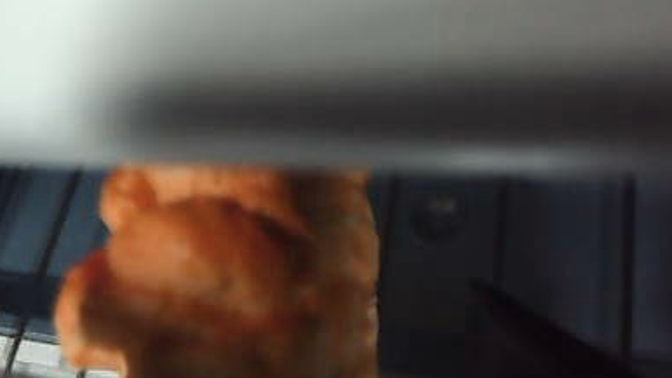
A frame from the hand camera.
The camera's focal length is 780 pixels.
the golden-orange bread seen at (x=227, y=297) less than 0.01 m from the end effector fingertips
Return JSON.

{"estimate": false}

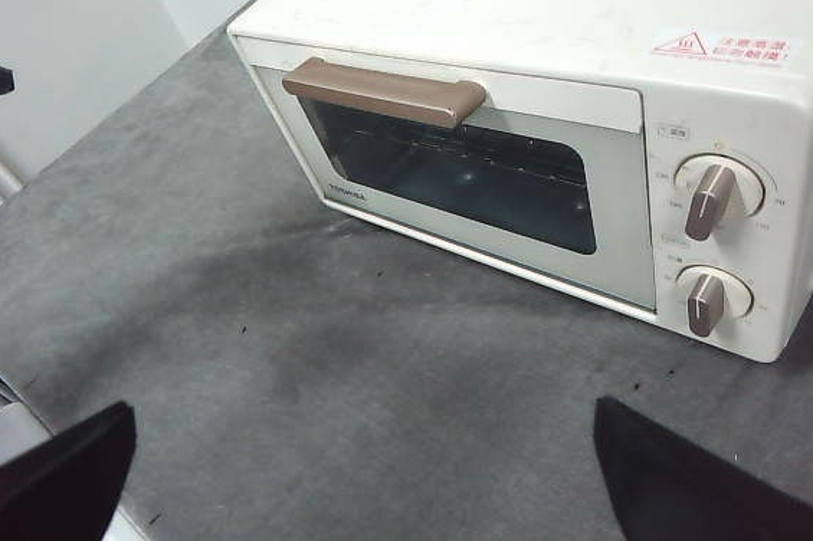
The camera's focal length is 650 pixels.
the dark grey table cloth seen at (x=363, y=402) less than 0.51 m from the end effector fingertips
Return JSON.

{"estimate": true}

